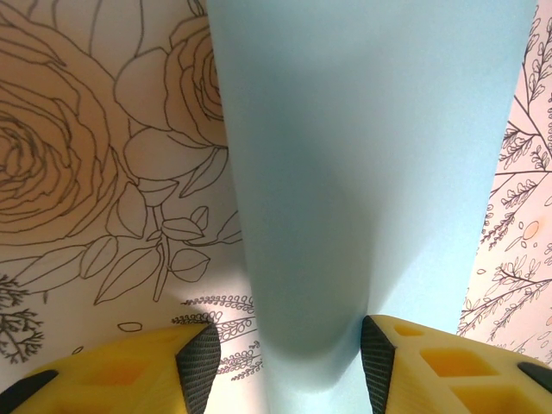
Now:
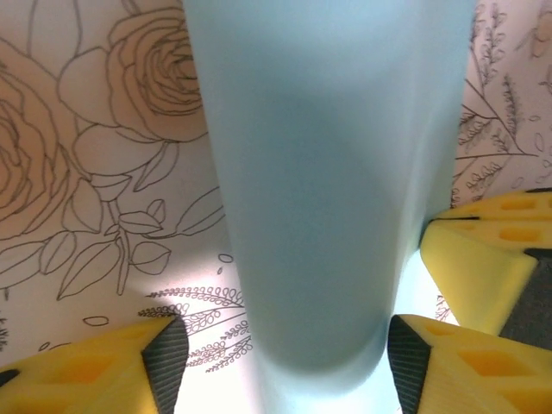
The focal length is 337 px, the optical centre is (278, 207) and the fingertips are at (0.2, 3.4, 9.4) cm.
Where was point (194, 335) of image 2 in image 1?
[224, 344]
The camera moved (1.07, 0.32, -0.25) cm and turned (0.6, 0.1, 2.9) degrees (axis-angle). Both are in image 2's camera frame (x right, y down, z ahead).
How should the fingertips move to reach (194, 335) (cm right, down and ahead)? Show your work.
In image 1: (224, 344)
Lens distortion: small
Without the rotation = (224, 344) rotated by (-0.6, -0.1, -2.9) degrees = (230, 351)
Shift in x = 230 - 194 = 36 px
Pixels from centre = 230 - 278 = -48 px
Depth = (focal length * move right - pixels from centre * move ahead) / shift = (337 * 1.07 - (-48) * (-0.25)) / 36 = (360.59 - 12) / 36 = 348.59 / 36 = 9.7 cm
Right of the camera = (x - centre x) * depth / focal length = (194 - 278) * 9.7 / 337 = -2.4 cm
Down from the camera = (y - centre y) * depth / focal length = (335 - 207) * 9.7 / 337 = 3.7 cm
Offset = (right, down, depth) - fingertips = (-2.4, 3.7, 9.7) - (0.2, 3.4, 9.4) = (-2.6, 0.3, 0.3) cm
Is that point where the fingertips would close? maybe
